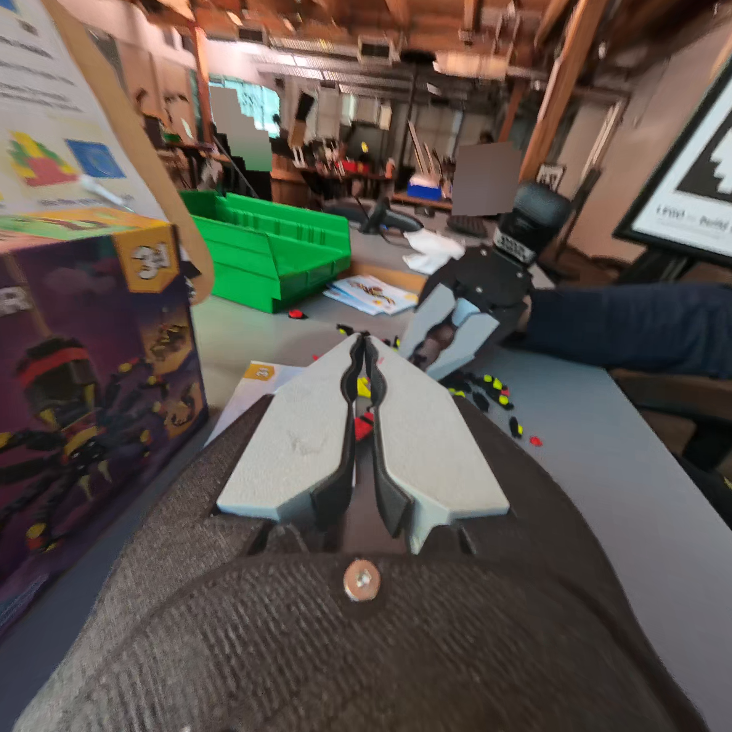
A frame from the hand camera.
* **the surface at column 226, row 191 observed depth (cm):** 304.7
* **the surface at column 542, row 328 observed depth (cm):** 38.2
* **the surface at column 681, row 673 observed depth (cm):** 14.4
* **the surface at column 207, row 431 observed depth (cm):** 22.5
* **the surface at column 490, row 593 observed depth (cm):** 4.8
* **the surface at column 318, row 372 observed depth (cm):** 10.5
